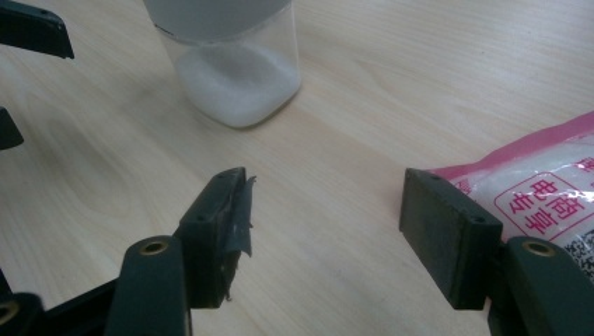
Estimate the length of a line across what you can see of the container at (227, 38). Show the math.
True size ~ 8.0 cm
Edge pixels: (173, 63), (297, 63)
Apparent size = 297 - 173 = 124 px
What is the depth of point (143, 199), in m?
0.186
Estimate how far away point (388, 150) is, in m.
0.192
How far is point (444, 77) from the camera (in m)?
0.229
